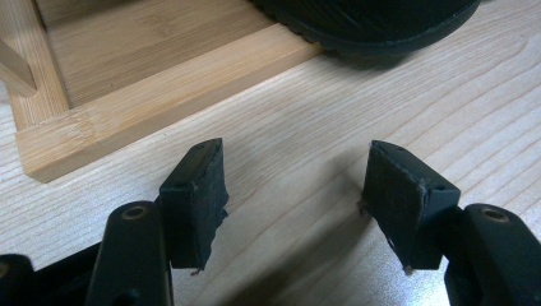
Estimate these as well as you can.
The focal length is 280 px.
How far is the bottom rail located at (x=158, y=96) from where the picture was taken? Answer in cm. From the lens, the bottom rail located at (x=158, y=96) is about 11.4 cm away.
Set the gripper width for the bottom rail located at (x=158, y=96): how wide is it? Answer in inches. From the image, the width of the bottom rail located at (x=158, y=96) is estimated at 0.8 in.
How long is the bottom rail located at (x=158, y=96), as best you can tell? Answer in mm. At its longest, the bottom rail located at (x=158, y=96) measures roughly 123 mm.
